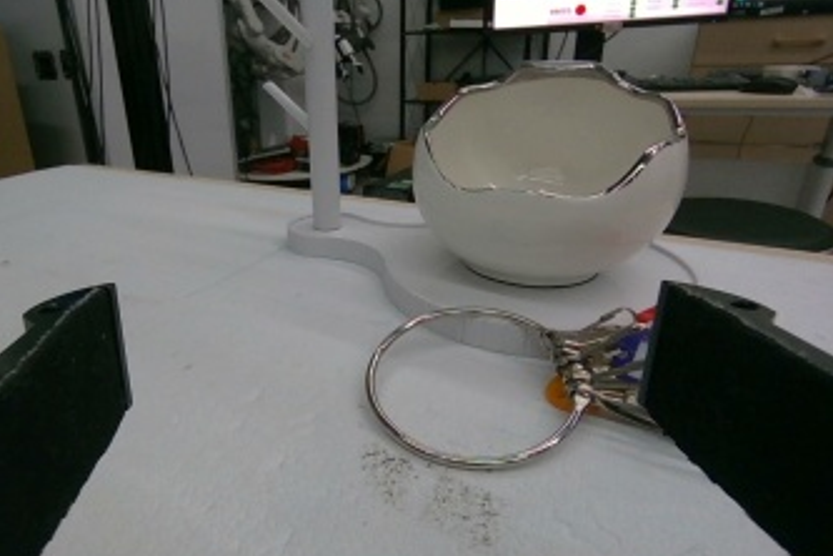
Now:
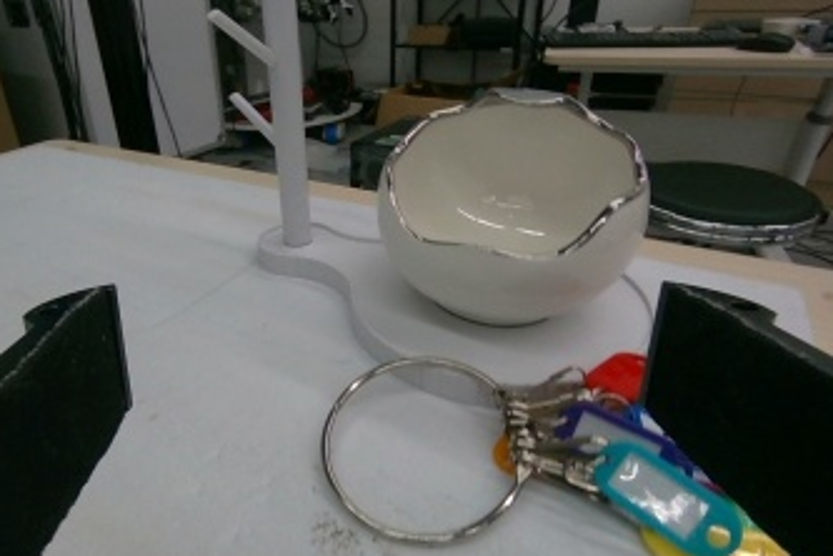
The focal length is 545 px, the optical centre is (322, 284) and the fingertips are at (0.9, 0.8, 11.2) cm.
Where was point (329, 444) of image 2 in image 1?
[373, 384]
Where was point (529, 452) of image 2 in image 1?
[585, 383]
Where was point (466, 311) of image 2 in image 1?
[506, 273]
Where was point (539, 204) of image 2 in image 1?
[573, 173]
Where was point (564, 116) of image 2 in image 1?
[595, 84]
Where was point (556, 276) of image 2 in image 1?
[599, 222]
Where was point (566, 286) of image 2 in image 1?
[608, 236]
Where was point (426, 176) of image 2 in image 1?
[460, 147]
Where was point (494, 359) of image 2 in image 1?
[538, 311]
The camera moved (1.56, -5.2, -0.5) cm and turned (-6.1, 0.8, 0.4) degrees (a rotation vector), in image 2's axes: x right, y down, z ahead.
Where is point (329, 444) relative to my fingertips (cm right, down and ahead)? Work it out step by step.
In image 1: (373, 384)
Lens distortion: small
Corrected for the turn = (373, 384) rotated by (6.1, -0.8, -0.4) degrees = (365, 325)
Parallax in y = 325 - 444 = -119 px
Pixels from centre = 325 - 284 = 41 px
Depth = (focal length * move down - pixels from centre * move ahead) / parallax = (545 * (-5.2) - 41 * (-0.5)) / (-119) = (-2834 - (-20.5)) / (-119) = -2813.5 / (-119) = 23.6 cm
Right of the camera = (x - centre x) * depth / focal length = (329 - 322) * 23.6 / 545 = 0.3 cm
Down from the camera = (y - centre y) * depth / focal length = (444 - 284) * 23.6 / 545 = 6.9 cm
From the fingertips = (right, down, depth) - fingertips = (0.3, 6.9, 23.6) - (0.9, 0.8, 11.2) = (-0.6, 6.1, 12.4) cm
Would the fingertips close on that exact spot? no
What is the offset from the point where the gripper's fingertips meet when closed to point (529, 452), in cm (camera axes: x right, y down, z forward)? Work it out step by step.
In image 1: (585, 383)
Lens distortion: small
Corrected for the turn = (585, 383) rotated by (6.1, -0.8, -0.4) degrees = (573, 322)
Parallax in y = 322 - 452 = -130 px
Pixels from centre = 322 - 284 = 38 px
Depth = (focal length * move down - pixels from centre * move ahead) / parallax = (545 * (-5.2) - 38 * (-0.5)) / (-130) = (-2834 - (-19)) / (-130) = -2815 / (-130) = 21.7 cm
Right of the camera = (x - centre x) * depth / focal length = (529 - 322) * 21.7 / 545 = 8.2 cm
Down from the camera = (y - centre y) * depth / focal length = (452 - 284) * 21.7 / 545 = 6.7 cm
From the fingertips = (right, down, depth) - fingertips = (8.2, 6.7, 21.7) - (0.9, 0.8, 11.2) = (7.3, 5.9, 10.5) cm
Would the fingertips close on that exact spot? no
